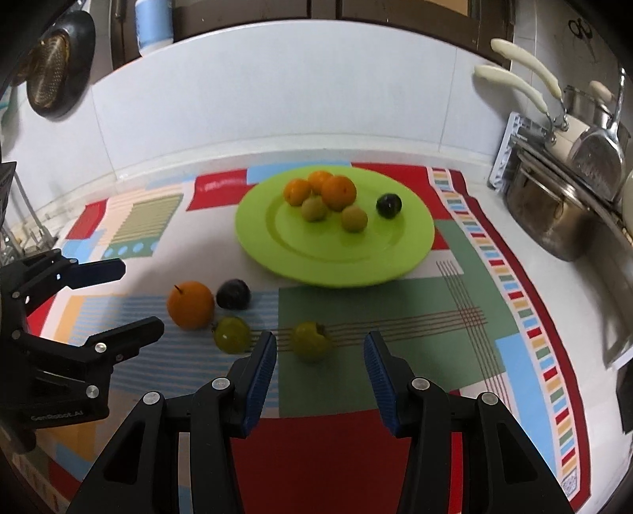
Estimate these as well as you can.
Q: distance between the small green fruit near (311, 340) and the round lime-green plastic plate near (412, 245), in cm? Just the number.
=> 13.8
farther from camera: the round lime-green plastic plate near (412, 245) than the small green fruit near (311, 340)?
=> Yes.
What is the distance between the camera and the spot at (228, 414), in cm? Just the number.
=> 6.4
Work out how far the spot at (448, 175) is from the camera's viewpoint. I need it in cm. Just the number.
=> 34.1
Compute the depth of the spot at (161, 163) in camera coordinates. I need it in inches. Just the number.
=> 12.4
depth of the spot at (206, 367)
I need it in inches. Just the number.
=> 6.3
